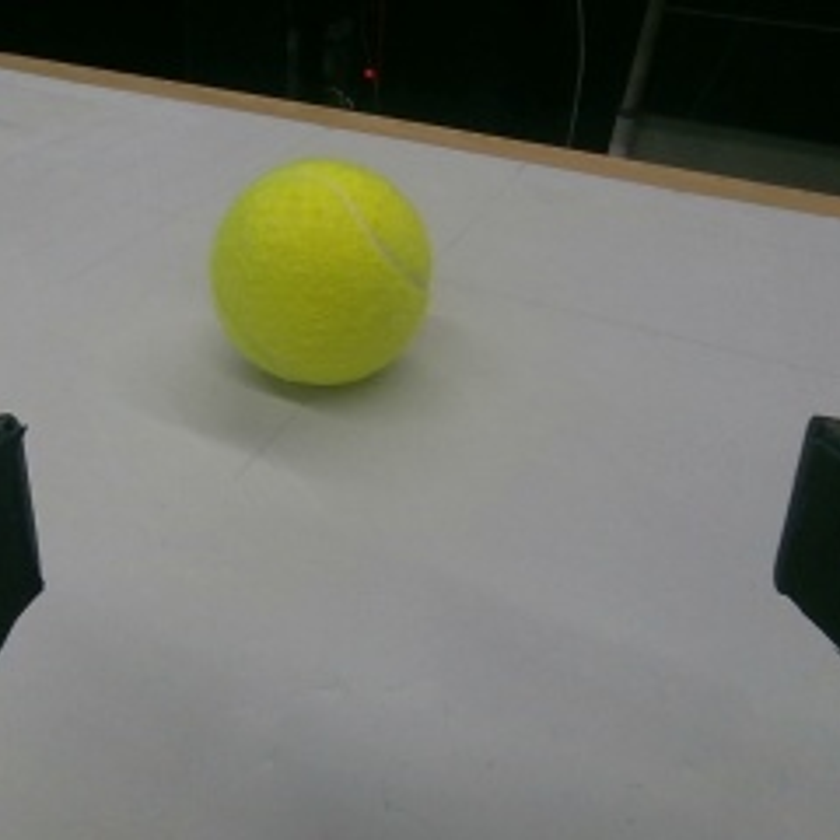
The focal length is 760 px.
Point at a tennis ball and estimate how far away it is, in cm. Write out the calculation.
Position in the image: (320, 260)
Opposite edges: (320, 162), (320, 383)
Span in the image = 383 - 162 = 221 px
Physical span: about 6.0 cm
Distance from the camera = focal length * physical span / span in the image = 760 * 6.0 / 221 = 20.6 cm
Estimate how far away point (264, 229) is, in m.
0.202
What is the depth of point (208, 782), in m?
0.142
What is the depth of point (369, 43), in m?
1.663
